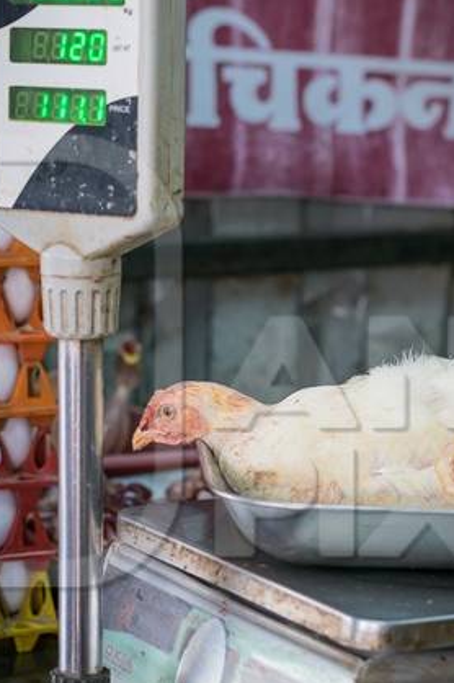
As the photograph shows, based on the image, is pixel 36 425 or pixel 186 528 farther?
pixel 36 425

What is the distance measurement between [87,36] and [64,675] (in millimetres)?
1005

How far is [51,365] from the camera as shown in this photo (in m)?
4.89

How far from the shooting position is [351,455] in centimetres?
260

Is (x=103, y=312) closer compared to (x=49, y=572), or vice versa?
(x=103, y=312)

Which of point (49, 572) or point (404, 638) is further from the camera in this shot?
point (49, 572)

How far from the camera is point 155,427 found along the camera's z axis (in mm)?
2789

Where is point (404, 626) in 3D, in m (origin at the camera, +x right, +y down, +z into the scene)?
(0.24, 0.39, 2.32)

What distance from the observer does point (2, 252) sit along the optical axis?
3.46 m

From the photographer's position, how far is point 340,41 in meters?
5.16

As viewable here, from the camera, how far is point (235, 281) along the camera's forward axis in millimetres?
5442

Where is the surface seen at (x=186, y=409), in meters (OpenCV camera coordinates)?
(-0.07, 0.11, 2.77)

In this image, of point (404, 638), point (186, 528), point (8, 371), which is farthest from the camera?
point (8, 371)

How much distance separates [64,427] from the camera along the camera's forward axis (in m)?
2.68

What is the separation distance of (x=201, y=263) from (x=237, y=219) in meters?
0.21

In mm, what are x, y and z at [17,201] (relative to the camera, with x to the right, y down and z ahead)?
(-322, -214, 2615)

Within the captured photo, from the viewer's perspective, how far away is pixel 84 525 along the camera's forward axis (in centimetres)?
269

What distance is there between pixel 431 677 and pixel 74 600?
631 millimetres

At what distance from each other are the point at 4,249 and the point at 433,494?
4.14 ft

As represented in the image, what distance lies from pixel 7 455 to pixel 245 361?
5.11 feet

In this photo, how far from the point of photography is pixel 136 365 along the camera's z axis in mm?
4703

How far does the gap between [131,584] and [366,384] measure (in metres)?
0.52

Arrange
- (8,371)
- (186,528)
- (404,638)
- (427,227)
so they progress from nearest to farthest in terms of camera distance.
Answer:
(404,638)
(186,528)
(8,371)
(427,227)
